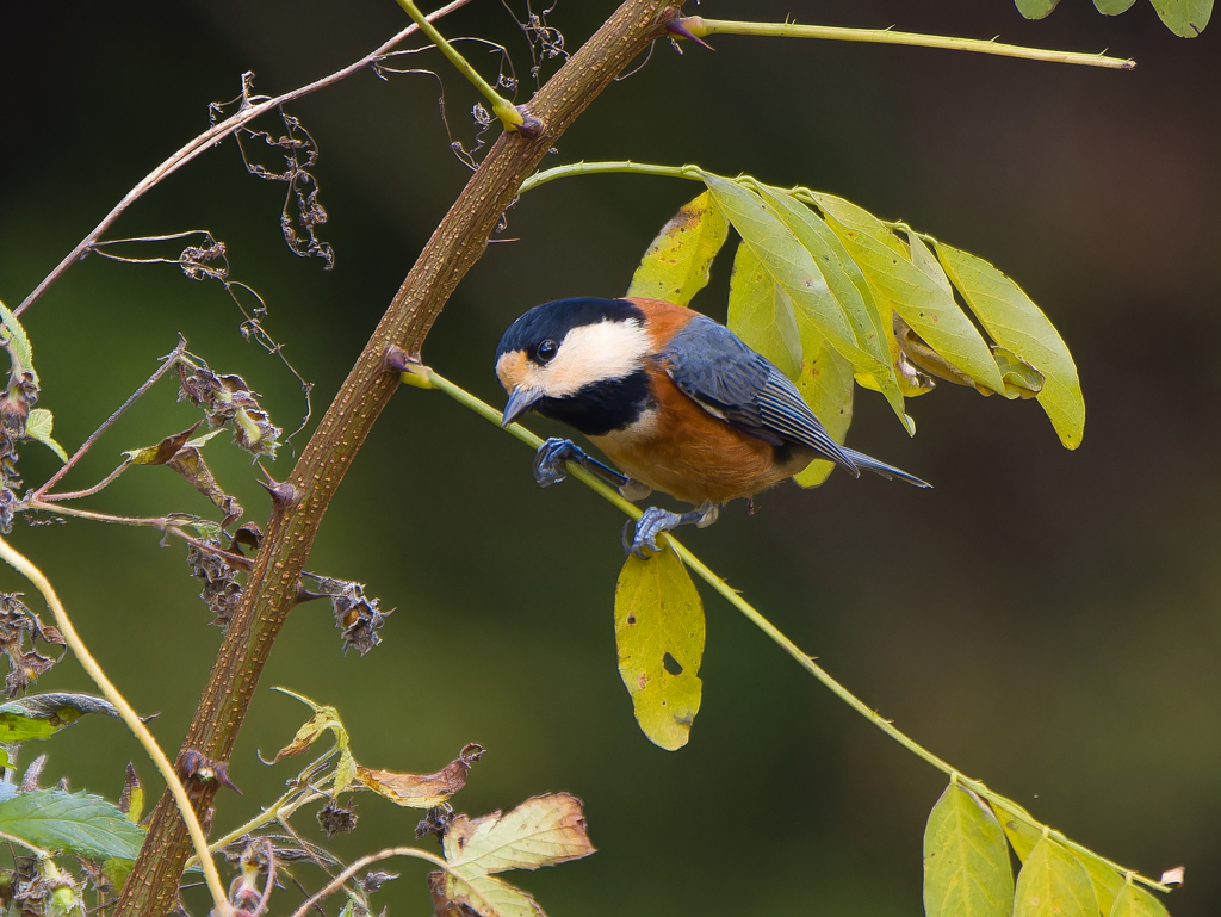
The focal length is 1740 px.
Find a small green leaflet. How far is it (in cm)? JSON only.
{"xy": [1022, 336], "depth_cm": 40.5}
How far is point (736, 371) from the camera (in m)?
0.519
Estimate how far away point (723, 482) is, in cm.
53.0
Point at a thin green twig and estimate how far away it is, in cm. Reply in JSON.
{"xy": [756, 617], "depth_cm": 38.7}
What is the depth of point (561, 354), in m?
0.493
